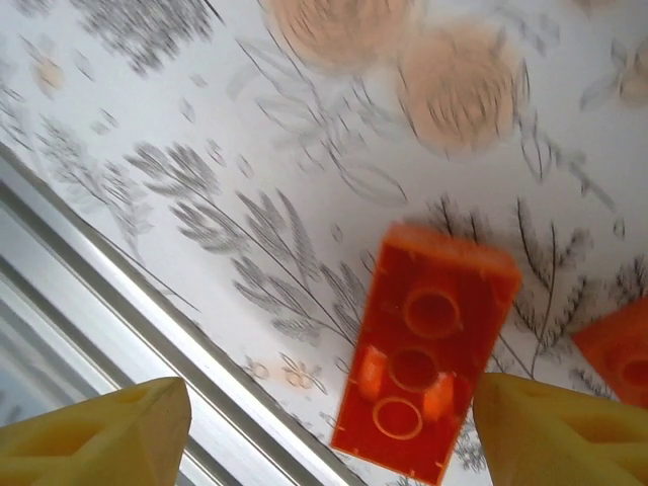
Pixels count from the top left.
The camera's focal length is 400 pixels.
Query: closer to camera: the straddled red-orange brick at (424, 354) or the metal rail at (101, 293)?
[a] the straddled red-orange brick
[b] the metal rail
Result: [a] the straddled red-orange brick
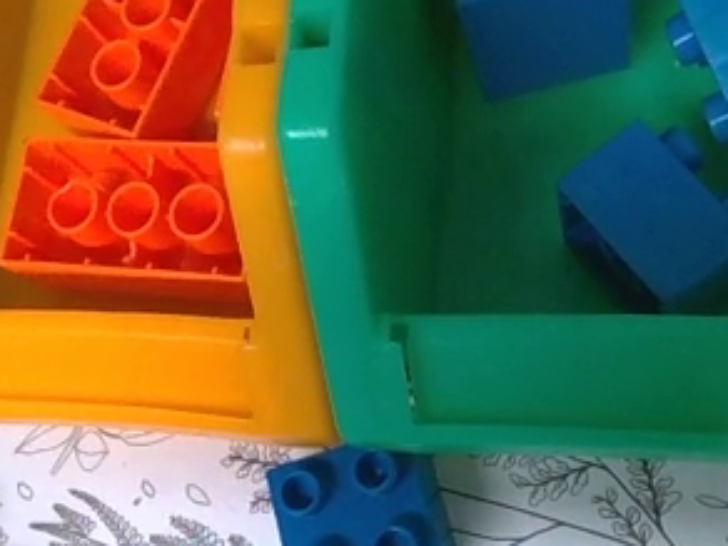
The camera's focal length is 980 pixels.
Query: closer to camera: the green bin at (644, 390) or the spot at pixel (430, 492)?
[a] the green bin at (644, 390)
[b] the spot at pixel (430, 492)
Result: [a] the green bin at (644, 390)
